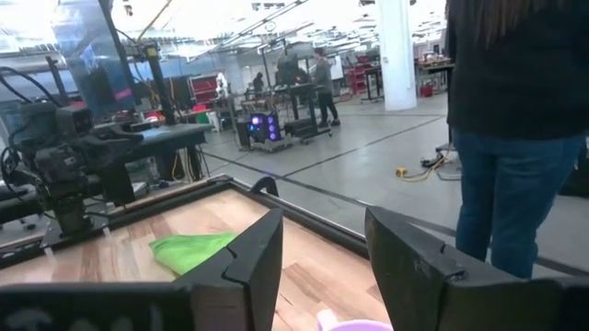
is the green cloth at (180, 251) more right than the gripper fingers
Nope
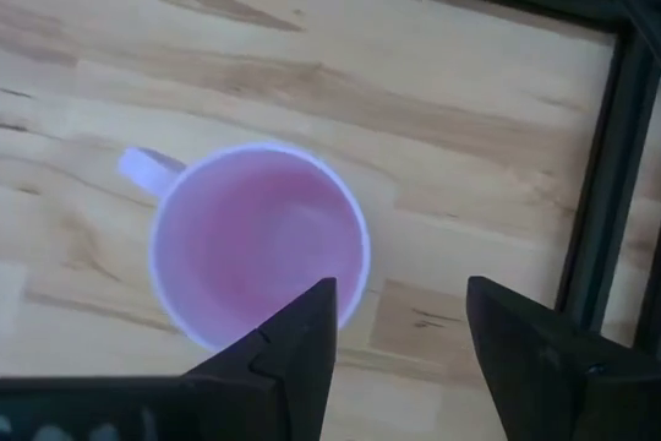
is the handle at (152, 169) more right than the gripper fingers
Nope
